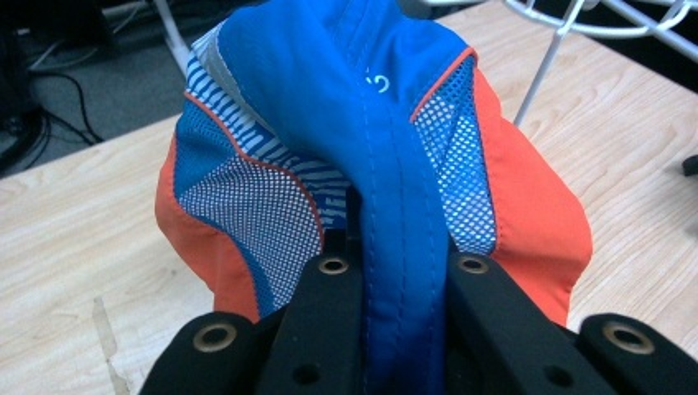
Looking through the camera, the point at (x=23, y=264) is about 321 mm away.
The point at (x=139, y=316) has a depth from the camera of 295 mm.
The point at (x=417, y=293) and the point at (x=167, y=22) differ in depth, and the closer of them is the point at (x=417, y=293).
In this photo, of the point at (x=577, y=306) and the point at (x=122, y=22), the one closer to the camera is the point at (x=577, y=306).
A straight line from the point at (x=167, y=22) to the point at (x=417, y=293) would be 1708 mm long.
From the viewpoint of this photo, the point at (x=581, y=65) is 518 mm away.
